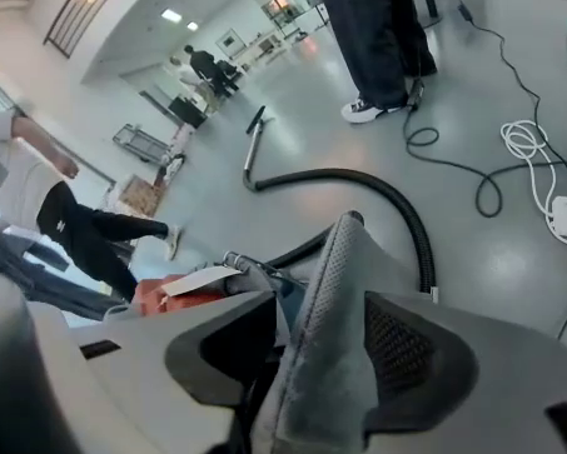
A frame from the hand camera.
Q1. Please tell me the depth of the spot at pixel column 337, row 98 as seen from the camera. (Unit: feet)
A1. 2.8

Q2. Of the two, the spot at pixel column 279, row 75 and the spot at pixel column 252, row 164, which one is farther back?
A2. spot at pixel column 279, row 75

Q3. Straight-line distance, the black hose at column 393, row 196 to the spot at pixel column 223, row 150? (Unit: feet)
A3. 5.0

